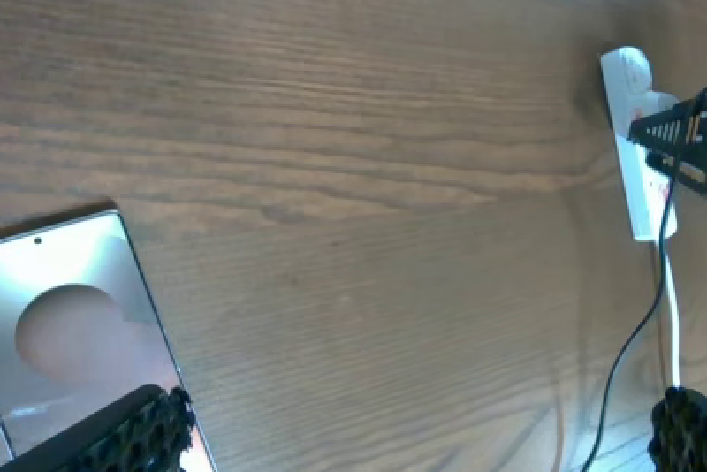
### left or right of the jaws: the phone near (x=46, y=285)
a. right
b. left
b

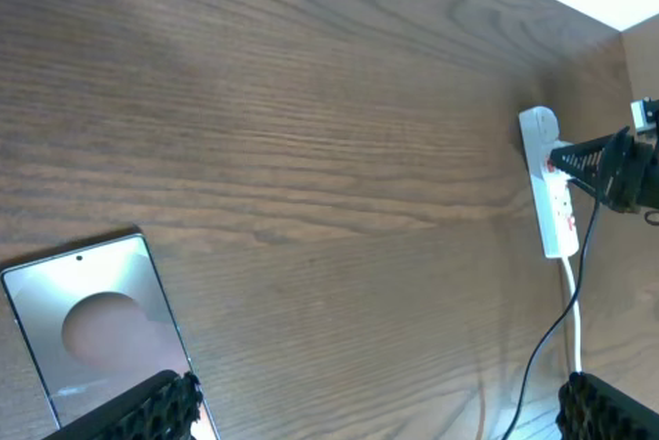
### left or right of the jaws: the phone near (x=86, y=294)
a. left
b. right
a

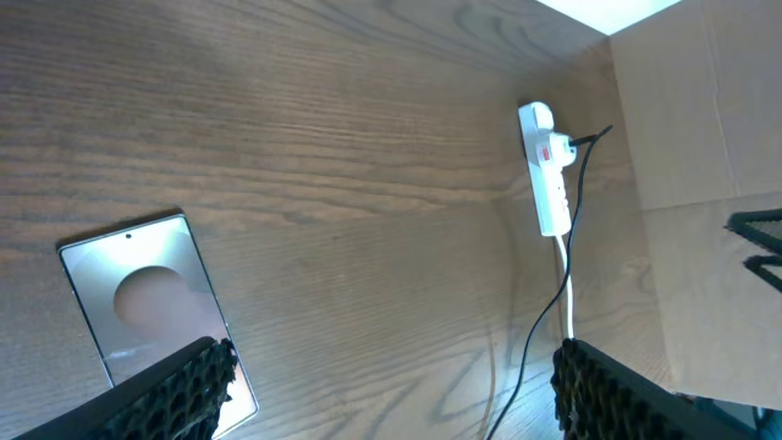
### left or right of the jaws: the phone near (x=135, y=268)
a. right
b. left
b

